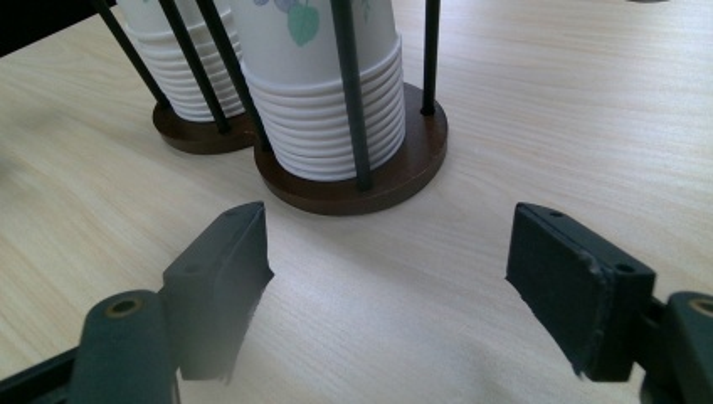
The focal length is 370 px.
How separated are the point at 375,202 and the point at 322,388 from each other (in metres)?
0.08

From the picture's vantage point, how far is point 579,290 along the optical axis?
2.80 inches

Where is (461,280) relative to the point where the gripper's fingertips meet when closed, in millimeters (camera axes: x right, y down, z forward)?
(34, 25, 35)

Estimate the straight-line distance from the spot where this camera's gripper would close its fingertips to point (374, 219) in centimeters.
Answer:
6.1

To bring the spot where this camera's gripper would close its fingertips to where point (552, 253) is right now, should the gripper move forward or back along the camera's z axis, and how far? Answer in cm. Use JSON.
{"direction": "back", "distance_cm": 3.4}

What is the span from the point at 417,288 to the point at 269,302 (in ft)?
0.20

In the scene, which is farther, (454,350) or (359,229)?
(359,229)

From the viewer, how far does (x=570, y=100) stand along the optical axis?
21.2 centimetres

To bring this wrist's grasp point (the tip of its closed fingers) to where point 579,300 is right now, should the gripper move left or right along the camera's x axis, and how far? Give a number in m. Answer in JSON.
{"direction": "right", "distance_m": 0.035}

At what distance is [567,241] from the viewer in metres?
0.07

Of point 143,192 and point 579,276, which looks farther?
point 143,192

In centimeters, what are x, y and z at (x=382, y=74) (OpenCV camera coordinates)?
(1.1, -5.2, 14.9)

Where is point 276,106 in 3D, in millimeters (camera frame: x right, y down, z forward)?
(-33, -40, 154)

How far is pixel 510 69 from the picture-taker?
0.24 m

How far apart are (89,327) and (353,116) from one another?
0.355 feet

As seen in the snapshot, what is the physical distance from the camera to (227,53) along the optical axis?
6.20 inches

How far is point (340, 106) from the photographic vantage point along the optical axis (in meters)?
0.15

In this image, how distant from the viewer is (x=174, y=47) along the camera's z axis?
19.2cm

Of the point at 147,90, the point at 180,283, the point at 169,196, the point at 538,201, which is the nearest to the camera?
the point at 180,283

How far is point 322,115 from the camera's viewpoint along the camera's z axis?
149mm

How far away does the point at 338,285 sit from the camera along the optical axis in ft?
0.50

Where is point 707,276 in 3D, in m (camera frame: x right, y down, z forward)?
(0.130, 0.028, 0.134)

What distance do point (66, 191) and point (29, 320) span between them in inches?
3.53

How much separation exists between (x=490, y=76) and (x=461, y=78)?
18 mm

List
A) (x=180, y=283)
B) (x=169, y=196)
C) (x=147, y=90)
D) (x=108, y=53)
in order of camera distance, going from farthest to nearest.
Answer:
(x=108, y=53)
(x=147, y=90)
(x=169, y=196)
(x=180, y=283)

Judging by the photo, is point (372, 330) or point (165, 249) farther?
point (165, 249)

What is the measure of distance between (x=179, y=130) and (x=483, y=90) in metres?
0.19
